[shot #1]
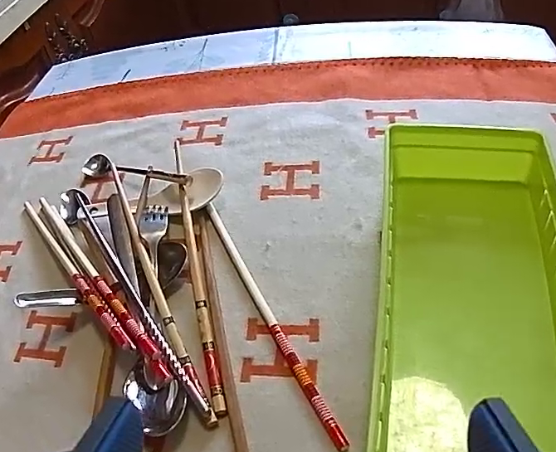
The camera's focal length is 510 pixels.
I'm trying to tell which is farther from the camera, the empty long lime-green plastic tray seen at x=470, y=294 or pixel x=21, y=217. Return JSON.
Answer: {"value": "pixel x=21, y=217"}
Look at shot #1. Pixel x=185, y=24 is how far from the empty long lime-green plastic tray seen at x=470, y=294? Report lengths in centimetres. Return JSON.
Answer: {"value_cm": 108.3}
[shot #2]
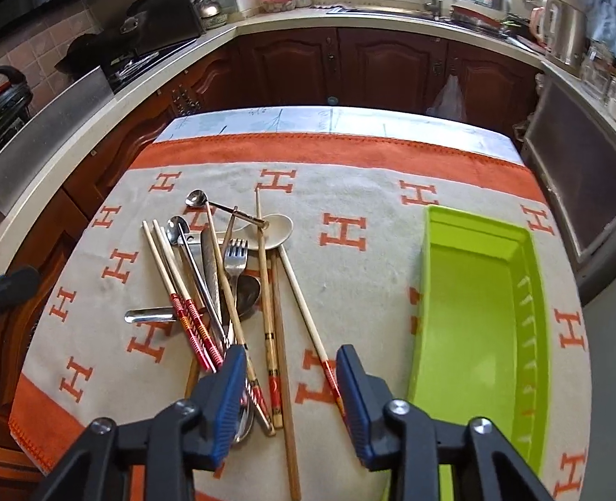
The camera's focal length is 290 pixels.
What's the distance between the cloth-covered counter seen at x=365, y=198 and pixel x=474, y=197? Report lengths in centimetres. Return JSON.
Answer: {"value_cm": 14.1}
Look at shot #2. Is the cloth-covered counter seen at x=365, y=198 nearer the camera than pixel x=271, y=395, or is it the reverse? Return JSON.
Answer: {"value": "pixel x=271, y=395"}
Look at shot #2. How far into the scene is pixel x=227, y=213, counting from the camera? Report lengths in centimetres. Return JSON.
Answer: {"value_cm": 32.4}
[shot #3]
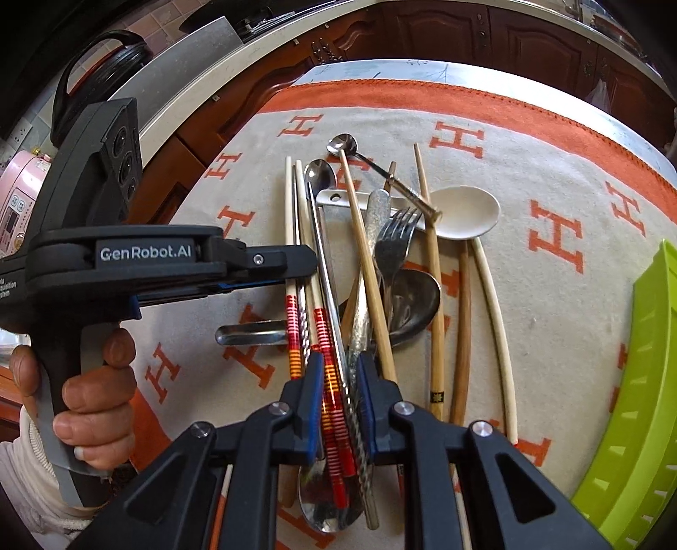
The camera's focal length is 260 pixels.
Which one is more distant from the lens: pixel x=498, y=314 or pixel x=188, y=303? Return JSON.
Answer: {"value": "pixel x=188, y=303"}
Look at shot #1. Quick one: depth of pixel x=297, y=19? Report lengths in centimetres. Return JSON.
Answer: {"value_cm": 112.6}
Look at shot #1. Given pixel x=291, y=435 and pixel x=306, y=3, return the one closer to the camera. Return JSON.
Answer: {"value": "pixel x=291, y=435"}
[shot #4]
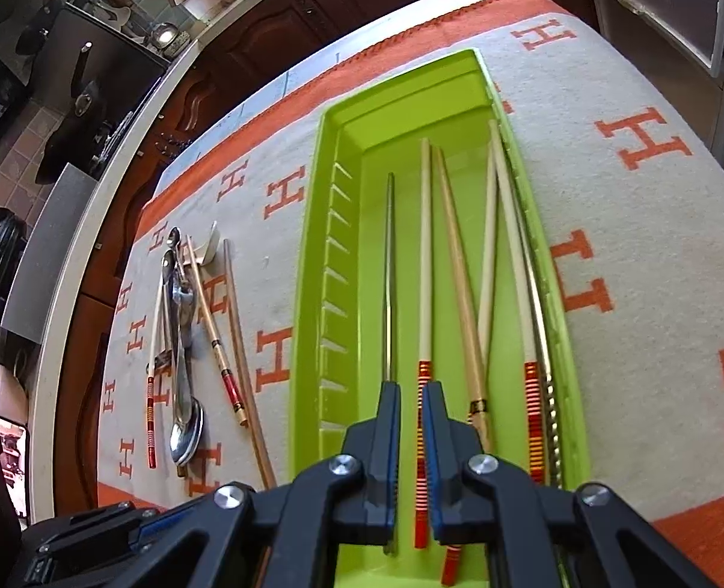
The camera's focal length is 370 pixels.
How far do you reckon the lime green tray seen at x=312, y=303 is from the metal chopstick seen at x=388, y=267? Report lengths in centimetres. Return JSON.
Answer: {"value_cm": 5.0}
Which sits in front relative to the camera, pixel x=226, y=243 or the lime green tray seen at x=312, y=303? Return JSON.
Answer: {"value": "lime green tray seen at x=312, y=303"}
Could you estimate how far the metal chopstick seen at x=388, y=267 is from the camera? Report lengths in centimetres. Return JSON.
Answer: {"value_cm": 20.7}
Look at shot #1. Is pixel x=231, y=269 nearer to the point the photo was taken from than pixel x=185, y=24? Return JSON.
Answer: {"value": true}
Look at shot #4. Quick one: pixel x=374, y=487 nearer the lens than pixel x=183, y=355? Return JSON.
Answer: {"value": true}
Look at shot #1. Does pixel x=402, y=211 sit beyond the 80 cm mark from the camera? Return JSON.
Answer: {"value": false}
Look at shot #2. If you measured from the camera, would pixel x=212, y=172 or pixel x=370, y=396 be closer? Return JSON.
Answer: {"value": "pixel x=370, y=396"}
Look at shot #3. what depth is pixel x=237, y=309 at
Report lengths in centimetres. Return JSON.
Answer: {"value_cm": 18.1}
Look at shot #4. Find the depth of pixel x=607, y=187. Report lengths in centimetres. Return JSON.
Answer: {"value_cm": 15.5}
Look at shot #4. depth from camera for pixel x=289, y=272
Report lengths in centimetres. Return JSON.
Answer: {"value_cm": 26.3}
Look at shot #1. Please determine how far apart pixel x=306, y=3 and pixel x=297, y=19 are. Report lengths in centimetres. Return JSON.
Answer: {"value_cm": 4.5}
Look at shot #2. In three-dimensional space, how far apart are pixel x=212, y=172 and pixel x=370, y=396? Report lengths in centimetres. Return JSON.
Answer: {"value_cm": 36.8}
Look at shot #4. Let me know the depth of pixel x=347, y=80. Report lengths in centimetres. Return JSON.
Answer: {"value_cm": 33.9}
